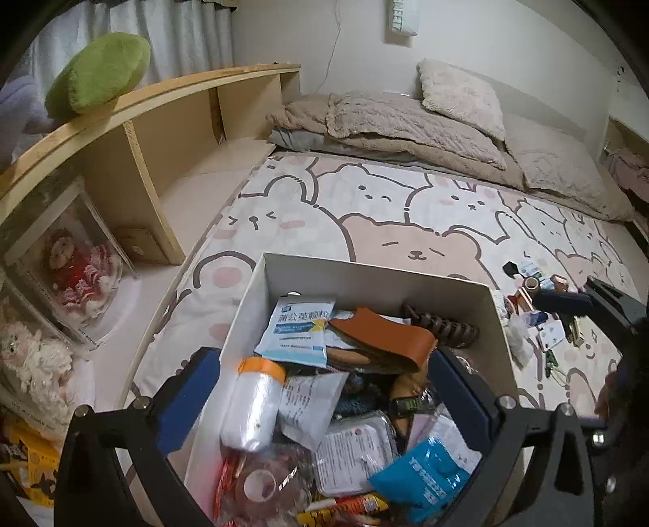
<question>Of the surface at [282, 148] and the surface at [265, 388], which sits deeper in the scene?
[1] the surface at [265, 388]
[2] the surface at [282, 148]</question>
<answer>2</answer>
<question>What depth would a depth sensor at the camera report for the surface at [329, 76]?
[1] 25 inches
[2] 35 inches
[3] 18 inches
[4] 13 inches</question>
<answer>2</answer>
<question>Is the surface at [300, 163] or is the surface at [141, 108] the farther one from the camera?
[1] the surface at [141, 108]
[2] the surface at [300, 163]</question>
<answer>2</answer>
